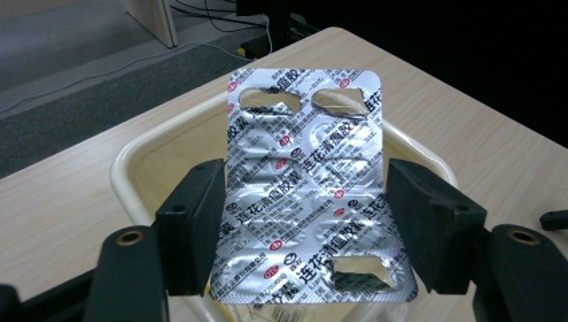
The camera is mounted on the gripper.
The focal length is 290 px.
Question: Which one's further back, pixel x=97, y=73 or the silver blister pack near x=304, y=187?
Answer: pixel x=97, y=73

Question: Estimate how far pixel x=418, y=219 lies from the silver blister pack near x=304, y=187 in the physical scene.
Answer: 3.6 centimeters

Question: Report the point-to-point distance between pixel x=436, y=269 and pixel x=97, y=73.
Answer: 175.7 centimeters

